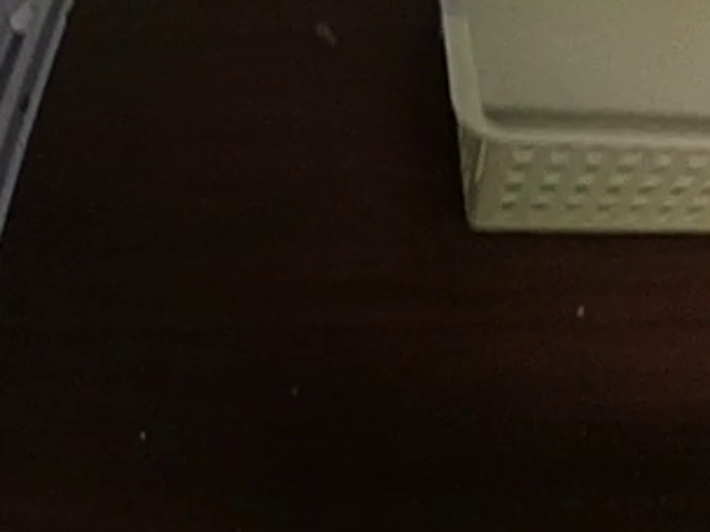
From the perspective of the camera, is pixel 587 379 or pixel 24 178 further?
pixel 24 178

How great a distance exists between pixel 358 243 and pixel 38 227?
156mm

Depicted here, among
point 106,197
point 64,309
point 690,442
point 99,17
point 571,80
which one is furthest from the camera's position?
point 99,17

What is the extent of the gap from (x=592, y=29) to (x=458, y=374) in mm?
221

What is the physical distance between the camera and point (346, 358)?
1.085 ft

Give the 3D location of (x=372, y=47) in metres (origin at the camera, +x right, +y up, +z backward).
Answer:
(0.010, 0.118, -0.414)

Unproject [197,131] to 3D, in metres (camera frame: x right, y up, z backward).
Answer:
(-0.079, 0.068, -0.388)

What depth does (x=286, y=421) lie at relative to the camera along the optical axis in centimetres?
31.7

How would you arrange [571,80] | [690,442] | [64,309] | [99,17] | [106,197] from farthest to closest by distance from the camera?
[99,17], [571,80], [106,197], [64,309], [690,442]

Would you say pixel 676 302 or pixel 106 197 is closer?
pixel 676 302

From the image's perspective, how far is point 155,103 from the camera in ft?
1.302

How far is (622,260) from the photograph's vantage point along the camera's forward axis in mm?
352

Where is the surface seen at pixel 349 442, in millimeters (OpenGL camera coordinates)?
(-2, -71, -313)

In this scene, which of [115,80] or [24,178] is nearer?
[24,178]

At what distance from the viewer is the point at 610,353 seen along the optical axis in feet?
1.084

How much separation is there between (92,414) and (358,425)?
11.3 cm

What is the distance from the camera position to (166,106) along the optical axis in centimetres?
39.7

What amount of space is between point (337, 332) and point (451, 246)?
67mm

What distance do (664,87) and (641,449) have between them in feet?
0.660

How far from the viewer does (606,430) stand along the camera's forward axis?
31.4cm

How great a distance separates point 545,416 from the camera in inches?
12.50

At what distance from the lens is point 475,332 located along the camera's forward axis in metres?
0.336

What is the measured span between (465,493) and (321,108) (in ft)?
0.666
